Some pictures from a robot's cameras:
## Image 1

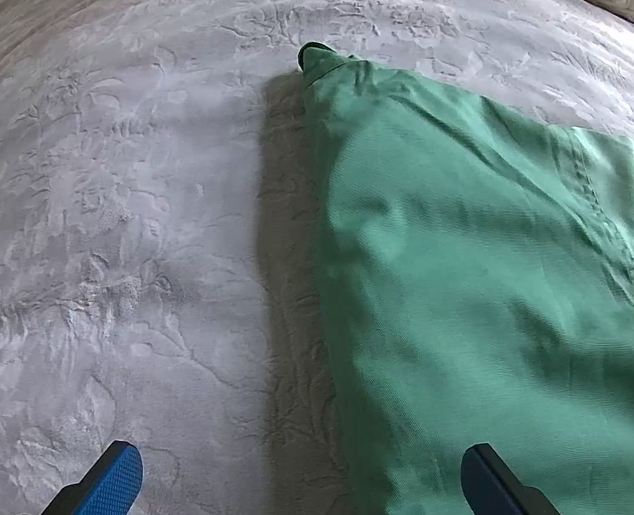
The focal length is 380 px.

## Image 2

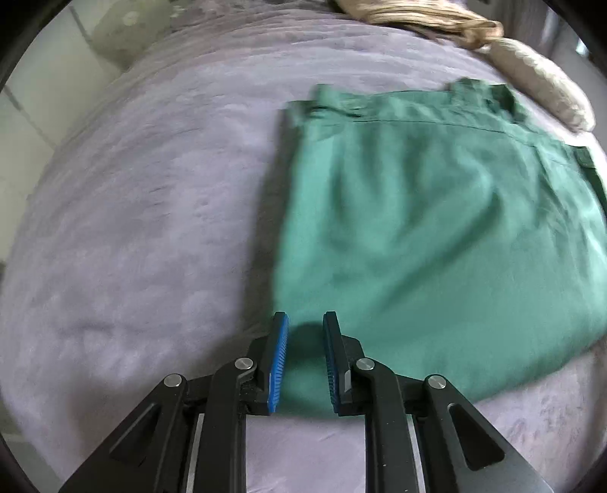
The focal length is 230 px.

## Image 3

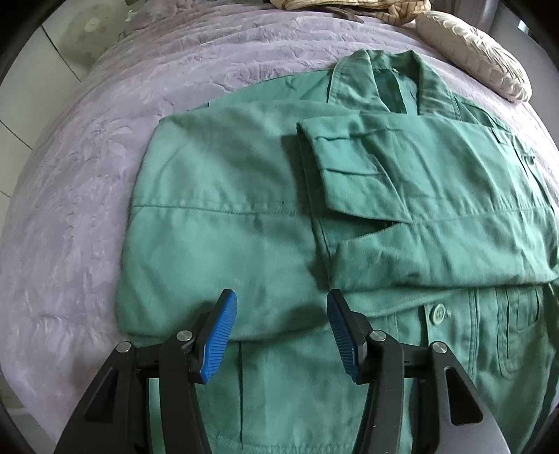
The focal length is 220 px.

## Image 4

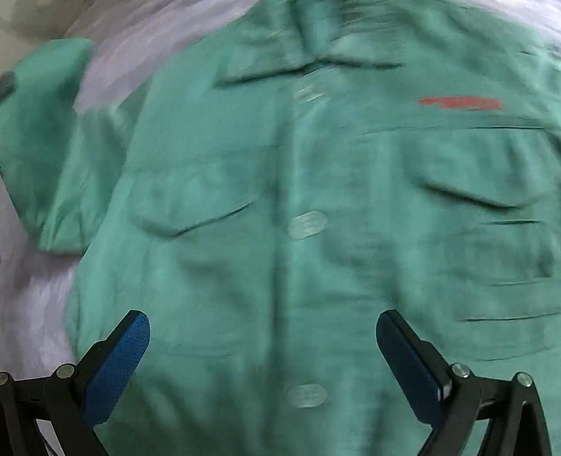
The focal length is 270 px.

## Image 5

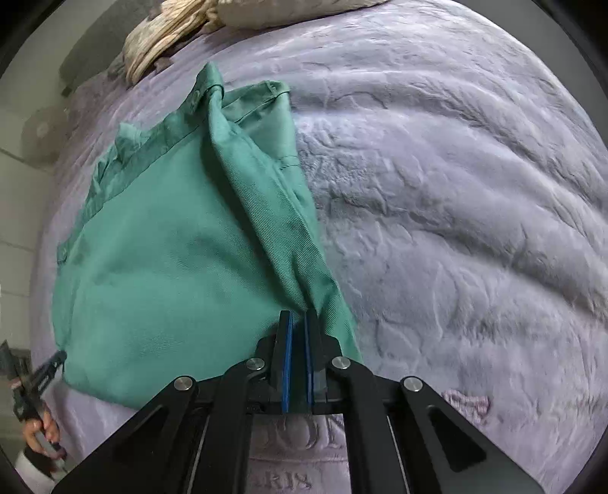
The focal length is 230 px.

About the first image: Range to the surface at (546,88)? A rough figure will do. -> 0.30 m
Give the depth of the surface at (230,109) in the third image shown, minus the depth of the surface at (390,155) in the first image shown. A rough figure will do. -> -0.06 m
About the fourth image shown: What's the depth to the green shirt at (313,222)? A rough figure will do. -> 0.19 m
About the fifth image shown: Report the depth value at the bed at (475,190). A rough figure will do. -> 0.12 m
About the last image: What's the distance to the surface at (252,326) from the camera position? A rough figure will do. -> 0.13 m
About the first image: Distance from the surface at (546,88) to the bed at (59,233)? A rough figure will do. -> 0.46 m
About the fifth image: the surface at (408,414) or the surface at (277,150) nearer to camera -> the surface at (408,414)
